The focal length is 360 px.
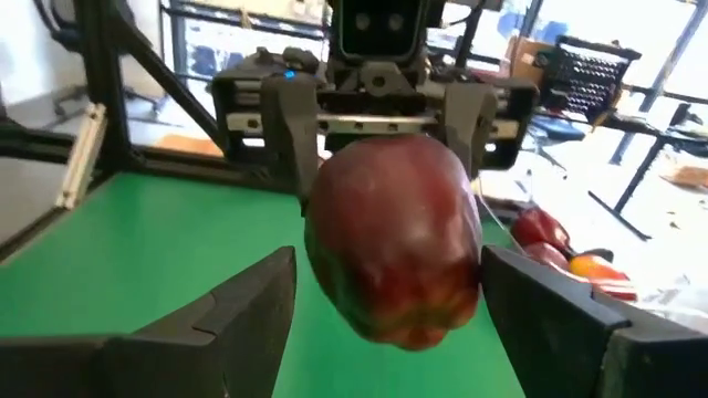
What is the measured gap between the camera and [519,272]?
0.083m

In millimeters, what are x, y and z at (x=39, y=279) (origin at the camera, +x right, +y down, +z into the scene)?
(-328, 81, 364)

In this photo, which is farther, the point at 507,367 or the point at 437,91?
the point at 507,367

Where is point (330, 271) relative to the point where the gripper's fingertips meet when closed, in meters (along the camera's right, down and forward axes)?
(-0.020, 0.004, 0.005)

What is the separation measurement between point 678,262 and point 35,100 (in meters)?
4.971

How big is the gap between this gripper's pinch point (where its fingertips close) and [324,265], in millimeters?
23

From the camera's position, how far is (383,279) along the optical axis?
0.104 metres

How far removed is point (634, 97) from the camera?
3942 mm

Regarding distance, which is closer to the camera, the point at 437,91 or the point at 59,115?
the point at 437,91

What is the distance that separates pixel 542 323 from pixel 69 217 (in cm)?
56.1

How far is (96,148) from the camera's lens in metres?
0.518

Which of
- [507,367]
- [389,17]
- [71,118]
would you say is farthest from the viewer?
[71,118]

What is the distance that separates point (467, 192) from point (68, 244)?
0.479 m

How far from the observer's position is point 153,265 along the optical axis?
0.407 meters

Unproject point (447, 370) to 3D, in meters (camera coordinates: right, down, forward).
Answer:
(0.088, 0.171, 0.358)

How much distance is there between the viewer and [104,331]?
0.327 metres

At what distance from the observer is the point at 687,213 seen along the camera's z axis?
10.792ft

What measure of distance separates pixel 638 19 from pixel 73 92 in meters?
5.405

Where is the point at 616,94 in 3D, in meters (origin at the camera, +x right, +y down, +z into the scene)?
(1.515, -0.621, 2.098)

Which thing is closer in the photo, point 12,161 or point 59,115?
point 12,161

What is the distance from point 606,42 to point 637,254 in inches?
56.46

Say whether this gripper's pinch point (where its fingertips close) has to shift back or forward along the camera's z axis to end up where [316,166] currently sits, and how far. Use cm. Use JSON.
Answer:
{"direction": "forward", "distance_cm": 4.7}

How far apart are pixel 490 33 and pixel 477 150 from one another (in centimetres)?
364.3

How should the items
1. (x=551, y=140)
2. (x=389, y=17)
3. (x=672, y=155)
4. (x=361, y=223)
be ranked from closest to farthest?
(x=361, y=223) → (x=389, y=17) → (x=551, y=140) → (x=672, y=155)

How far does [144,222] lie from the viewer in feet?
1.550

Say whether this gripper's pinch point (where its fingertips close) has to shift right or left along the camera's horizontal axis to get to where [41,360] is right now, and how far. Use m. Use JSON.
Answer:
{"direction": "left", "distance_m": 0.040}

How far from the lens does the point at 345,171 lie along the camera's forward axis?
121 millimetres
